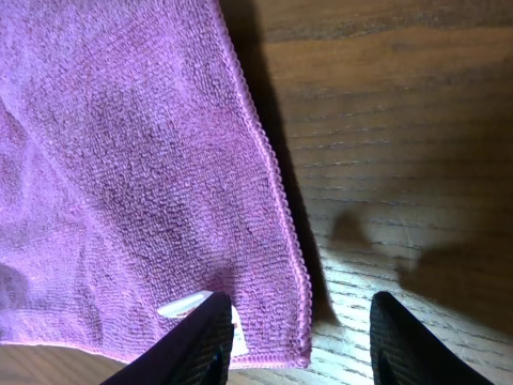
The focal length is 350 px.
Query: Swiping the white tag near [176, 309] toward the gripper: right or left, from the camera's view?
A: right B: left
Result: A
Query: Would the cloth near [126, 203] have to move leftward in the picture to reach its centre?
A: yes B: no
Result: B
